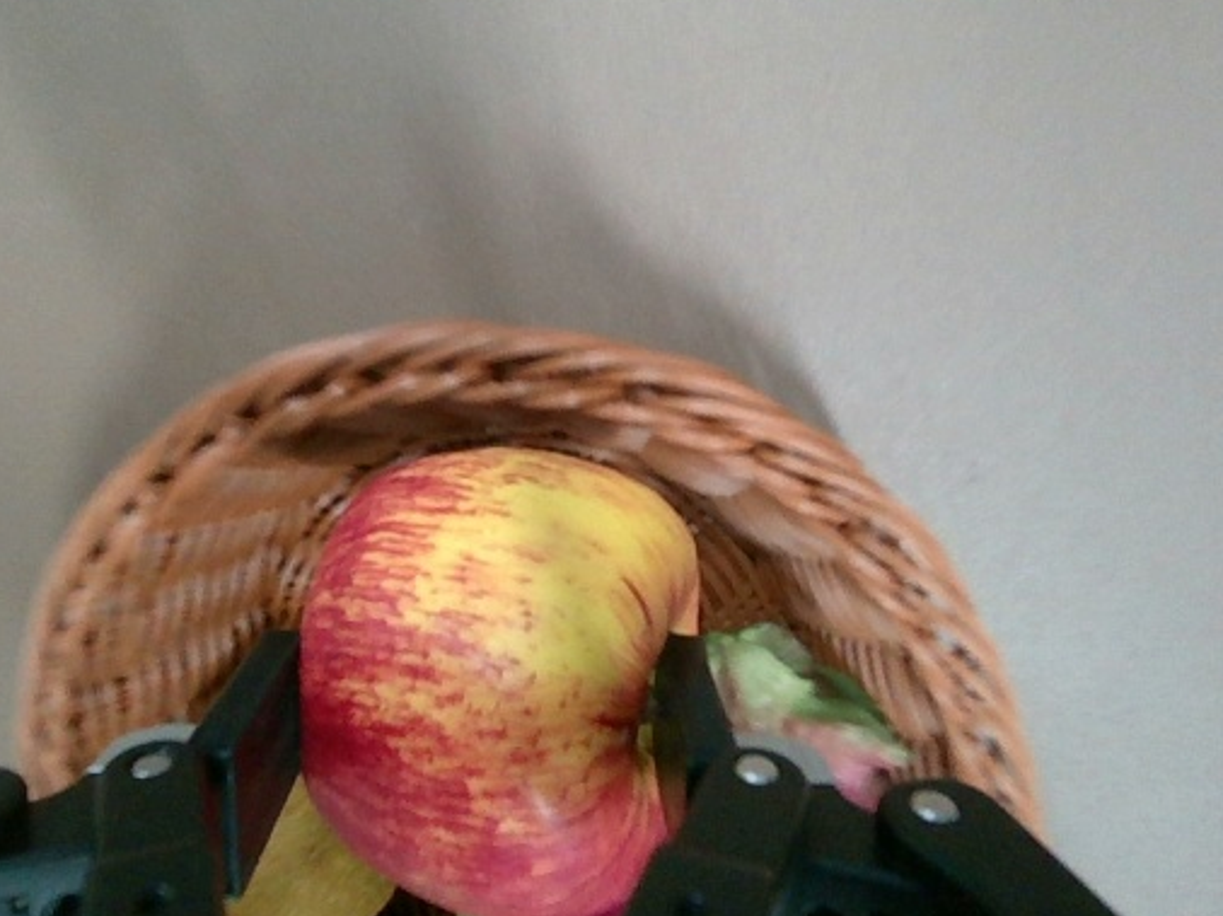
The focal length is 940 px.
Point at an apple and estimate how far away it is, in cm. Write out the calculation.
Position in the image: (496, 598)
Edge pixels: (303, 653), (645, 706)
Size in the image = √((645 − 303)² + (706 − 653)²) = 346 px
Real size ≈ 5.0 cm
Distance from the camera = focal length × real size / size in the image = 940 × 5.0 / 346 = 13.6 cm
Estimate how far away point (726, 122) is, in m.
0.246
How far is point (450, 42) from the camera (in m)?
0.249
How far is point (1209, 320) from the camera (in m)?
0.244
